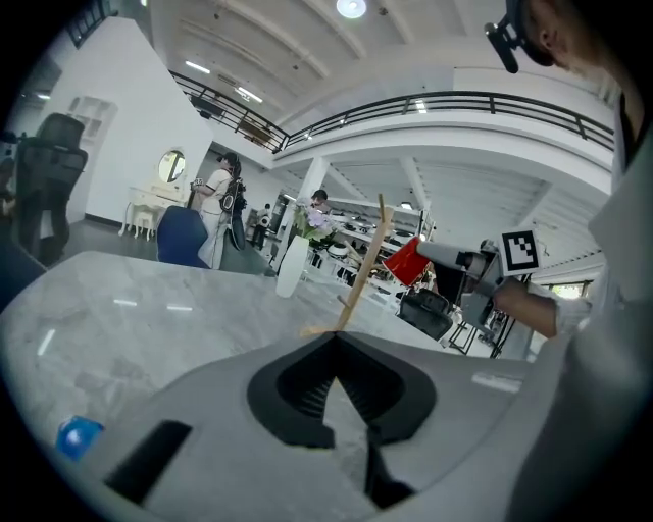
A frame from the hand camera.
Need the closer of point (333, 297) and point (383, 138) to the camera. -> point (333, 297)
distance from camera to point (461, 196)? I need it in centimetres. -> 226 cm
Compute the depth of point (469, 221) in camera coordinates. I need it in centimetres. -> 289 cm
